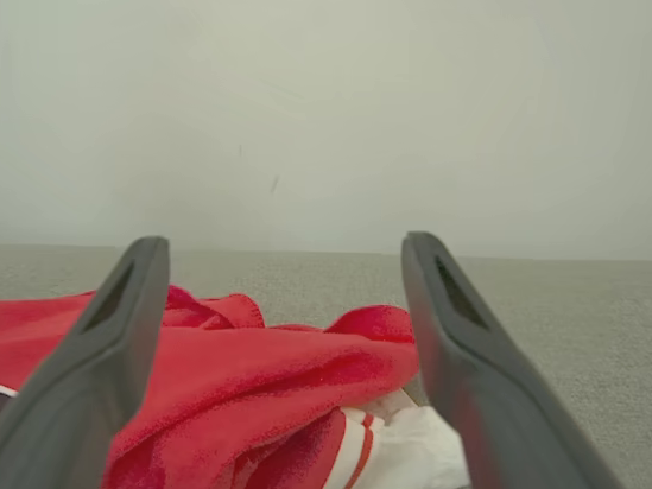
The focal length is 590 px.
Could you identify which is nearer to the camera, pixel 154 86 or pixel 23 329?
pixel 23 329

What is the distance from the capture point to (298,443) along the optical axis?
21.4cm

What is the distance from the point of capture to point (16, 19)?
53.5 cm

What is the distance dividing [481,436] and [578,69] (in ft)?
1.69

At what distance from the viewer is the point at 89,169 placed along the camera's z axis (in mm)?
597

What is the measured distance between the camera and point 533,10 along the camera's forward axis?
1.619ft

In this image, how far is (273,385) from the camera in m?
0.22

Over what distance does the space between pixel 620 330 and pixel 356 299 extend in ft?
0.51

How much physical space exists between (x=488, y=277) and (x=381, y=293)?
0.08 m

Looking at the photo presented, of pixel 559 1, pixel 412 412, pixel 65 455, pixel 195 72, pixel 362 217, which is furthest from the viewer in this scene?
pixel 362 217

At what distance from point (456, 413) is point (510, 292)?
0.32 m

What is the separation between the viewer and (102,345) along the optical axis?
0.273 ft

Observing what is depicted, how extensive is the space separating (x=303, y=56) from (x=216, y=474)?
420 mm

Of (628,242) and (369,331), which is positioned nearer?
(369,331)

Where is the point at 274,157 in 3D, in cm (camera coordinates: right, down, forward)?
(-5.0, -8.7, 57.3)

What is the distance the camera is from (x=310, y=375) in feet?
0.75

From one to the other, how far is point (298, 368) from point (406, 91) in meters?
0.37

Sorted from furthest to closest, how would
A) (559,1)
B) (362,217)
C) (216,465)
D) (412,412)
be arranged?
(362,217) → (559,1) → (412,412) → (216,465)

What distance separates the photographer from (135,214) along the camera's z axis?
24.22 inches

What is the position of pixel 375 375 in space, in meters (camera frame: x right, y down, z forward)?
(0.020, 0.052, 0.240)

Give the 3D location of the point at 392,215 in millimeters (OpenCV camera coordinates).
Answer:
(67, -30, 589)

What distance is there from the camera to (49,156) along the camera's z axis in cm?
59.5
